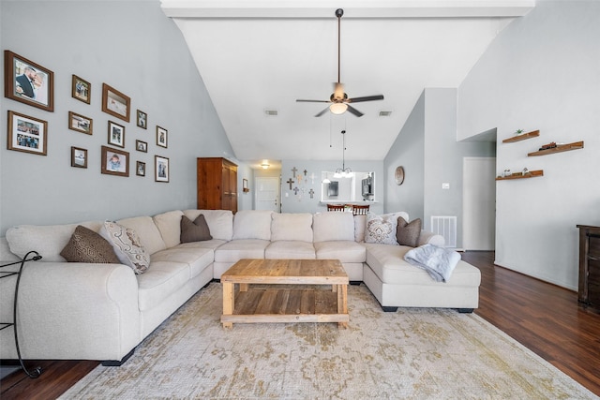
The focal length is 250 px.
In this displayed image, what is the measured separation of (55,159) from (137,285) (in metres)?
1.36

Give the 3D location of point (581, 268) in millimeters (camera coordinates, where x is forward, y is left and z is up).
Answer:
(2318, -2643, -642)

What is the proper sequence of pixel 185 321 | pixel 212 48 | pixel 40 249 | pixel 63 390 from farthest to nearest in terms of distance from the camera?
pixel 212 48 → pixel 185 321 → pixel 40 249 → pixel 63 390

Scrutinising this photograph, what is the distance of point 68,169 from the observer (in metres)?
2.16

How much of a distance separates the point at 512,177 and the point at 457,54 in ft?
7.54

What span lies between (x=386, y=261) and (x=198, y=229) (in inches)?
94.2

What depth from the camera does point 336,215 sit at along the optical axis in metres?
3.55

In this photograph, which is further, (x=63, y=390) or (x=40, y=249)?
(x=40, y=249)

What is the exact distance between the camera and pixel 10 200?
1.74m

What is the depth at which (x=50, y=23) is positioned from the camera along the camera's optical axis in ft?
6.48

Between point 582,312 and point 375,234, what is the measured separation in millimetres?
1935

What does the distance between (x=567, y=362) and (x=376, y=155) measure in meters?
6.07

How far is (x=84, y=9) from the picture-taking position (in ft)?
7.43

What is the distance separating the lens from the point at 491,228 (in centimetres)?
485

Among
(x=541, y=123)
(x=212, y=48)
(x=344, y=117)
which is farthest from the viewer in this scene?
(x=344, y=117)

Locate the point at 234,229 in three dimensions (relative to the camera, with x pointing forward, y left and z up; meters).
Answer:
(3.55, 0.94, -0.42)

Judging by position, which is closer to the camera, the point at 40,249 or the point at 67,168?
the point at 40,249

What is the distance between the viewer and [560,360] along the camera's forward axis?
1578 mm

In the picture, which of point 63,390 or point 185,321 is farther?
point 185,321

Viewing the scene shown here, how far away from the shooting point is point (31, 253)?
161 centimetres

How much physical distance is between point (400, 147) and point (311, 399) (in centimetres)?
579

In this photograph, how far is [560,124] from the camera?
2.89m

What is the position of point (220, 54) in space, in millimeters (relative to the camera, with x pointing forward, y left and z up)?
(4336, 1390, 2550)
